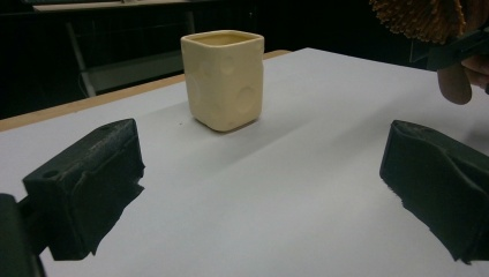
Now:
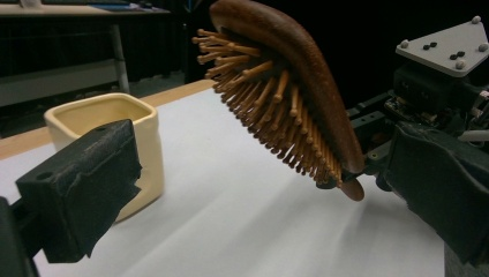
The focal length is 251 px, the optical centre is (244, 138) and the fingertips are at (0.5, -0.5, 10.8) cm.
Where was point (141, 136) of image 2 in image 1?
[252, 55]
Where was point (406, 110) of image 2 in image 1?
out of view
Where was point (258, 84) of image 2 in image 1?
out of view
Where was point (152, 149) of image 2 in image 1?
[257, 70]
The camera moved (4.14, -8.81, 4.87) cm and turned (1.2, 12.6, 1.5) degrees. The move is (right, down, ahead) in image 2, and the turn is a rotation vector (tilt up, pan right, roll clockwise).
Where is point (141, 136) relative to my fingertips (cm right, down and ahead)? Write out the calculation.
Same point in image 1: (252, 55)
Lens distortion: small
With the camera's turn undone = (252, 55) rotated by (-1.2, -12.6, -1.5) degrees = (194, 60)
Shift in y = 60 - 136 = -76 px
Pixels from centre = 60 - 138 = -78 px
Depth = (focal length * move down - pixels from centre * move ahead) / shift = (251 * (-8.81) - (-78) * 4.87) / (-76) = (-2211.31 - (-379.86)) / (-76) = -1831.45 / (-76) = 24.1 cm
Right of the camera = (x - centre x) * depth / focal length = (141 - 244) * 24.1 / 251 = -9.9 cm
Down from the camera = (y - centre y) * depth / focal length = (136 - 138) * 24.1 / 251 = -0.2 cm
Offset = (right, down, depth) - fingertips = (-9.9, -0.2, 24.1) - (0.5, -0.5, 10.8) = (-10.4, 0.3, 13.3) cm
Would the fingertips close on that exact spot? no
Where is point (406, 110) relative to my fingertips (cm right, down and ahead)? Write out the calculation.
Same point in image 1: out of view, so can't triangulate
Depth by eye ~ 22.4 cm
Right of the camera ~ 14.6 cm
Down from the camera ~ -2.6 cm
Offset = (right, down, depth) - fingertips = (14.6, -2.6, 22.4) - (0.5, -0.5, 10.8) = (14.1, -2.1, 11.6) cm
Would the fingertips close on that exact spot? no
